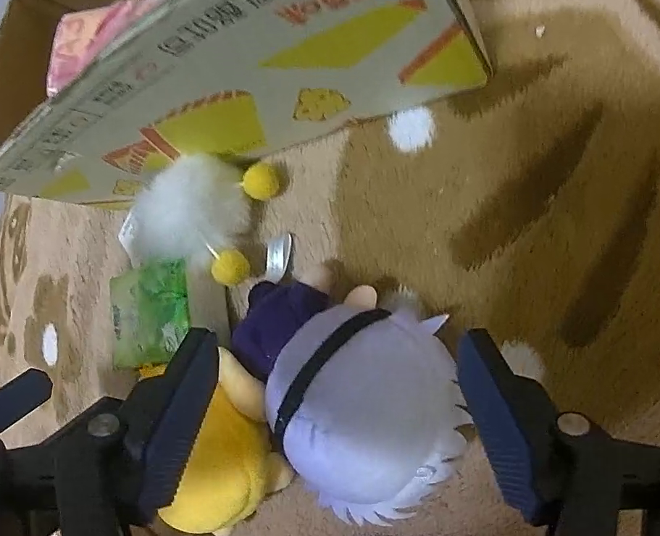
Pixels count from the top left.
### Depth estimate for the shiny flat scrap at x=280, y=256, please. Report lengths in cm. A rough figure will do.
about 20 centimeters

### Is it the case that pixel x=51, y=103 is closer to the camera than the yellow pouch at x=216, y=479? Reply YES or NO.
YES

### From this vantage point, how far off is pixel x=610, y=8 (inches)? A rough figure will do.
about 5 inches

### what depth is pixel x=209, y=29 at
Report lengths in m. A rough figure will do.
about 0.10 meters

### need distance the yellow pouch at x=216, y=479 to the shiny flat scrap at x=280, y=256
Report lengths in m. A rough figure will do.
about 0.10 meters

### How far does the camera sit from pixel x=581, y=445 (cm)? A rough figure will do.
about 7 centimeters

